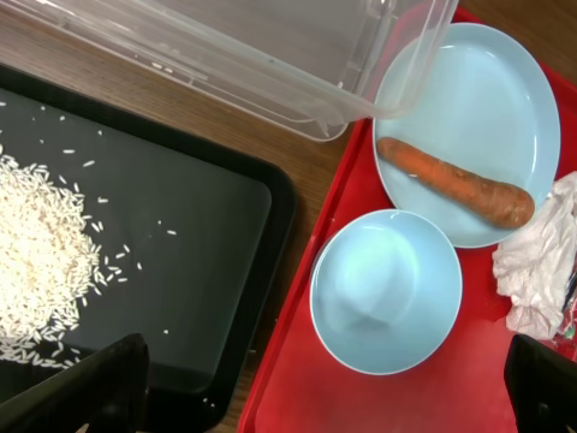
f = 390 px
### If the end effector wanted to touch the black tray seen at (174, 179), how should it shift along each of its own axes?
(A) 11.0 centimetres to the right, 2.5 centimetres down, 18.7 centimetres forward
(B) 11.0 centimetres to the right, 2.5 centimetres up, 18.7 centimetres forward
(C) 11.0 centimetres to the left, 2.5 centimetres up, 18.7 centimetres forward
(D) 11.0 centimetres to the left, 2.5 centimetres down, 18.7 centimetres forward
D

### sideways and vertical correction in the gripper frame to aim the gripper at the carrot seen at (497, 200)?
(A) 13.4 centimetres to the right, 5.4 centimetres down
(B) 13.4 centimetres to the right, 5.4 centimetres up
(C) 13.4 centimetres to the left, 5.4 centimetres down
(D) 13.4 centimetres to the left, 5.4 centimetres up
A

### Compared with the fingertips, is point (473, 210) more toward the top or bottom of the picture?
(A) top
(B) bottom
A

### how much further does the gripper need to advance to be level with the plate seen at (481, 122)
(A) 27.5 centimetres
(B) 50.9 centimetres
A

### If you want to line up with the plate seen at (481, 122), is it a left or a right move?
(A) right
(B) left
A

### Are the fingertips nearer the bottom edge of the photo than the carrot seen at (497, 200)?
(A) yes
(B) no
A

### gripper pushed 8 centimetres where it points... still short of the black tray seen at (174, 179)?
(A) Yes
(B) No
A

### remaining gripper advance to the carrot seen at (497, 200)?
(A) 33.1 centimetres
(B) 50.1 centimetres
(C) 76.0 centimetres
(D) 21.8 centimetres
D

